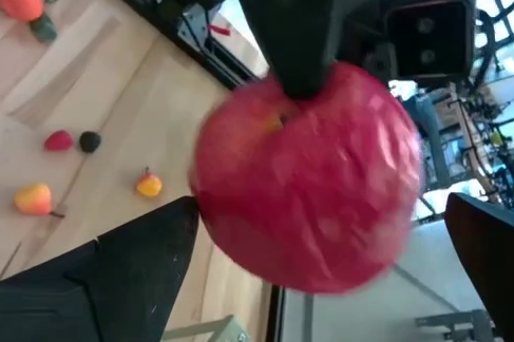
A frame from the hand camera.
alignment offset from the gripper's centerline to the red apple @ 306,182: left 9 millimetres, up 17 millimetres
